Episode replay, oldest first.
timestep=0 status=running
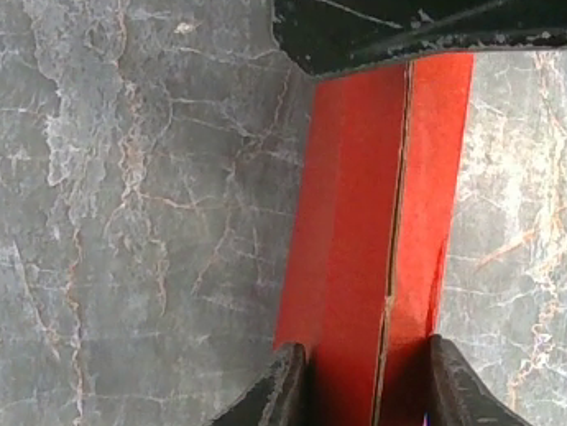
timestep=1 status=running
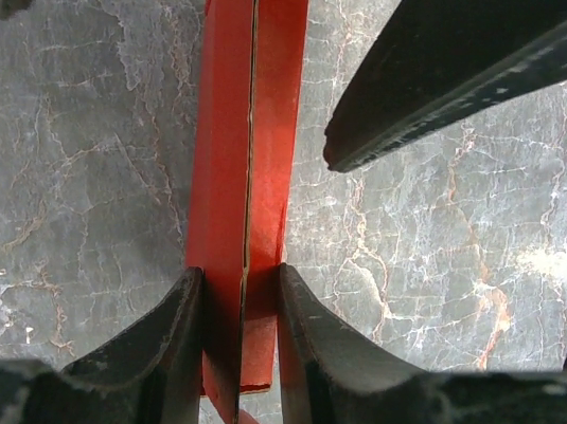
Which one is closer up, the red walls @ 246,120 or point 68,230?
The red walls @ 246,120
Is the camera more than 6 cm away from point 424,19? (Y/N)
Y
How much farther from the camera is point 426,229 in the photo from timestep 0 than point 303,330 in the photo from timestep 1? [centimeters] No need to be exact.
4 cm
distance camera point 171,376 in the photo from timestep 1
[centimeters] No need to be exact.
7 cm
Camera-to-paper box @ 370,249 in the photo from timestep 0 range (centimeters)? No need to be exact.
13 cm
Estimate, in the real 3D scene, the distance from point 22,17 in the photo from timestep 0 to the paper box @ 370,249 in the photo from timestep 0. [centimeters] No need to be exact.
14 cm
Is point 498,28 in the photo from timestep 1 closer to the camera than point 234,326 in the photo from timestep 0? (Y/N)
Y
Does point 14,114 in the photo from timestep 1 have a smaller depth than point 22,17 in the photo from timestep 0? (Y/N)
Y
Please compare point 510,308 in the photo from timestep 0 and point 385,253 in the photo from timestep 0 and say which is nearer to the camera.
Point 385,253 in the photo from timestep 0
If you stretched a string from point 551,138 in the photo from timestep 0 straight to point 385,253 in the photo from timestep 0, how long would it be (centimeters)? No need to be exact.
12 cm
